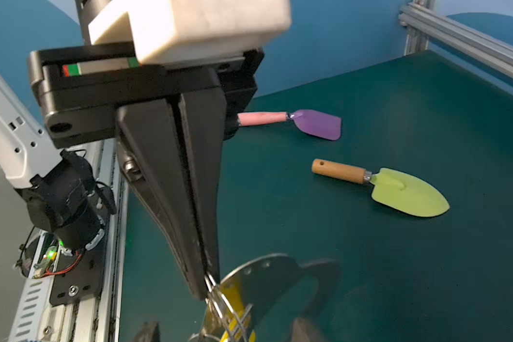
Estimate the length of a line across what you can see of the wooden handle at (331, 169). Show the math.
True size ≈ 7.7 cm
Edges: (312, 165), (363, 176)
Apparent size = √((363 − 312)² + (176 − 165)²) = 52 px
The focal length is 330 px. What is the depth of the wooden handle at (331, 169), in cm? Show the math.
Depth = focal length × true size / apparent size = 330 × 7.7 / 52 = 48.9 cm
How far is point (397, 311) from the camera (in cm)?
36.1
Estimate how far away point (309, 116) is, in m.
0.620
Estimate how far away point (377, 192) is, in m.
0.470
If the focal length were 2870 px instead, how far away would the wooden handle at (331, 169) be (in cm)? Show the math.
Depth = focal length × true size / apparent size = 2870 × 7.7 / 52 = 425.0 cm
